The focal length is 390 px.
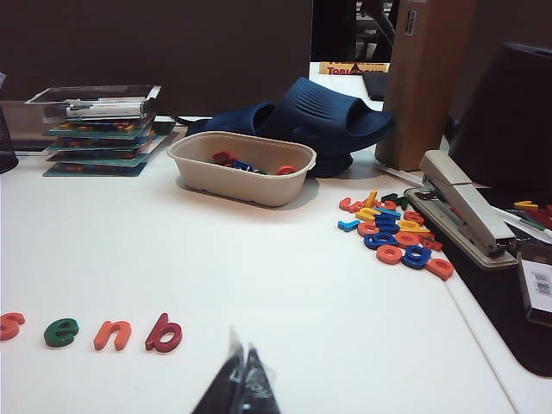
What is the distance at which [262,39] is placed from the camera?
64.8 centimetres

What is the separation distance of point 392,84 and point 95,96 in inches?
18.00

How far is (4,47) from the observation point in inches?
25.56

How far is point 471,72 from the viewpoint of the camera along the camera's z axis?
65.0cm

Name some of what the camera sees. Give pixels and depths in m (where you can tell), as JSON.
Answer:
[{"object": "stapler", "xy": [466, 210], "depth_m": 0.397}, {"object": "beige tray", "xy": [242, 166]}]

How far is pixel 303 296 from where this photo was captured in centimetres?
33.8

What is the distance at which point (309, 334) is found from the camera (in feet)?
0.987

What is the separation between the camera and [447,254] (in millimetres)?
393

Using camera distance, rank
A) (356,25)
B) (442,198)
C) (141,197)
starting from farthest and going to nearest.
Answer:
(356,25), (141,197), (442,198)

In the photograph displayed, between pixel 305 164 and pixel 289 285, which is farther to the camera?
pixel 305 164

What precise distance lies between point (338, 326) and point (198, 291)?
0.403 feet

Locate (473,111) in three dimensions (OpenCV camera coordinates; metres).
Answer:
(0.262, -0.128, 0.535)

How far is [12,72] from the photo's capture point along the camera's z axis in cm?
66.9

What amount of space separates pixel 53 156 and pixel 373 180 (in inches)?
17.76

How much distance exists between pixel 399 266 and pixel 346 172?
0.220m

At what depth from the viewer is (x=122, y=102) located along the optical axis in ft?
1.981

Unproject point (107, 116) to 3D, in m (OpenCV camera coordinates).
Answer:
(-0.255, -0.132, 0.579)

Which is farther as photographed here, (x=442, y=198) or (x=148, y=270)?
(x=442, y=198)
